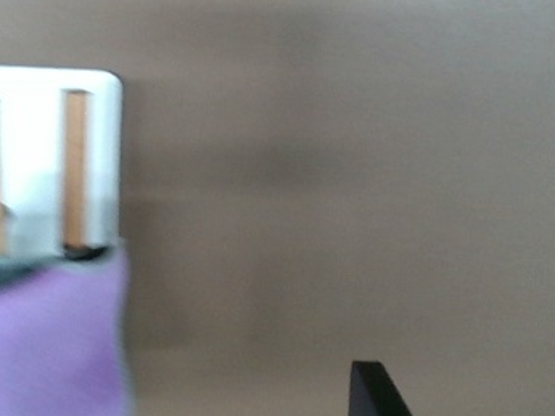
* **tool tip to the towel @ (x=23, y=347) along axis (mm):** 145
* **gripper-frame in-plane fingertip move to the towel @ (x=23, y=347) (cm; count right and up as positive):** [-8.3, -4.6]
